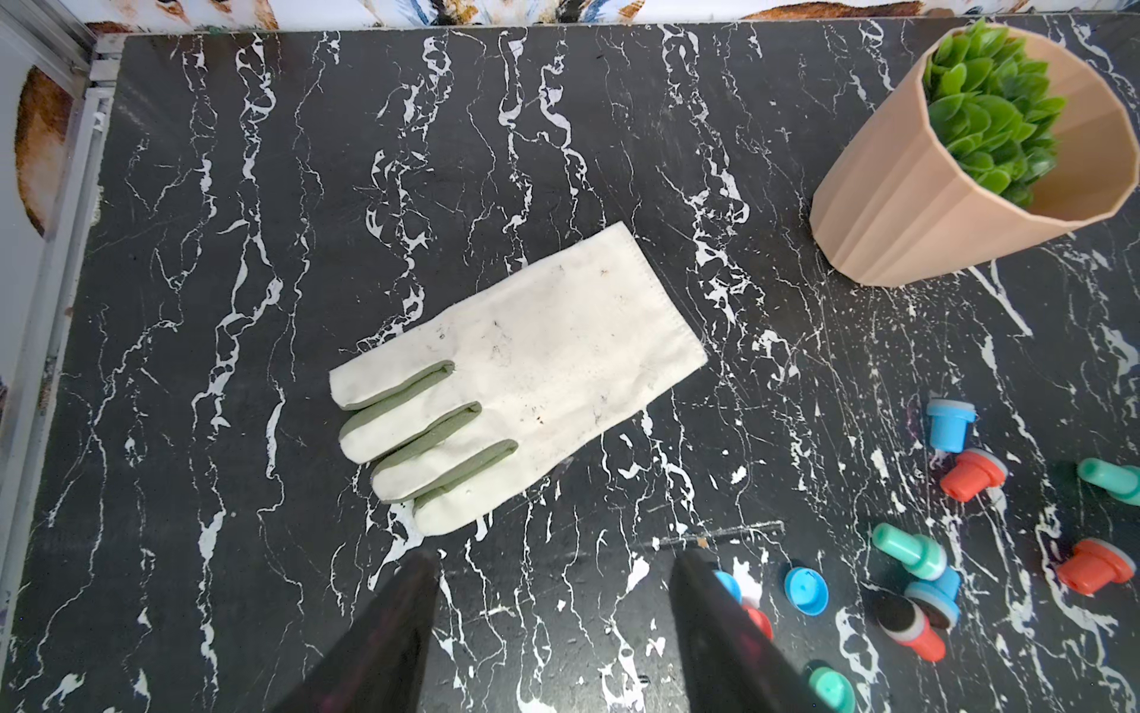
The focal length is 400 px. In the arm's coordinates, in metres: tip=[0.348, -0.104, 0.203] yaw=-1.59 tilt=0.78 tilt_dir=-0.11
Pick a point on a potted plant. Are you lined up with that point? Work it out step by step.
Potted plant: pixel (995, 157)
Where the gripper would land if lowered vertically: (533, 513)
Gap right in the image ≈ 0.272 m
Gap up in the image ≈ 0.194 m
Image right, in the arm's axes = (cos(yaw), sin(yaw)) = (cos(-1.59), sin(-1.59)) = (-0.019, -1.000)
Image up, in the arm's axes = (-sin(yaw), cos(yaw)) = (1.000, -0.019)
Move = gap right · image right + gap up · image up = 0.272 · (-0.019, -1.000) + 0.194 · (1.000, -0.019) = (0.189, -0.276) m
Target = tip + move = (0.348, -0.104) + (0.189, -0.276) = (0.537, -0.380) m
Length of the move = √(0.189² + (-0.276)²) = 0.335 m
Lined up (within 0.02 m)? 0.335 ≥ 0.02, so no
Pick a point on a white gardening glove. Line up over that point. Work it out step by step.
White gardening glove: pixel (488, 392)
Where the gripper would land if lowered vertically: (533, 513)
Gap right in the image ≈ -0.033 m
Gap up in the image ≈ 0.076 m
Image right, in the arm's axes = (cos(yaw), sin(yaw)) = (cos(-1.59), sin(-1.59)) = (-0.019, -1.000)
Image up, in the arm's axes = (-sin(yaw), cos(yaw)) = (1.000, -0.019)
Move = gap right · image right + gap up · image up = -0.033 · (-0.019, -1.000) + 0.076 · (1.000, -0.019) = (0.077, 0.032) m
Target = tip + move = (0.348, -0.104) + (0.077, 0.032) = (0.425, -0.072) m
Length of the move = √(0.077² + 0.032²) = 0.083 m
Lined up to begin with (within 0.02 m)? 0.083 ≥ 0.02, so no
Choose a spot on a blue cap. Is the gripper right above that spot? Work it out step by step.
Blue cap: pixel (805, 587)
Where the gripper would land if lowered vertically: (533, 513)
Gap right in the image ≈ 0.187 m
Gap up in the image ≈ -0.045 m
Image right, in the arm's axes = (cos(yaw), sin(yaw)) = (cos(-1.59), sin(-1.59)) = (-0.019, -1.000)
Image up, in the arm's axes = (-sin(yaw), cos(yaw)) = (1.000, -0.019)
Move = gap right · image right + gap up · image up = 0.187 · (-0.019, -1.000) + (-0.045) · (1.000, -0.019) = (-0.049, -0.186) m
Target = tip + move = (0.348, -0.104) + (-0.049, -0.186) = (0.299, -0.290) m
Length of the move = √((-0.049)² + (-0.186)²) = 0.192 m
Lined up (within 0.02 m)? 0.192 ≥ 0.02, so no
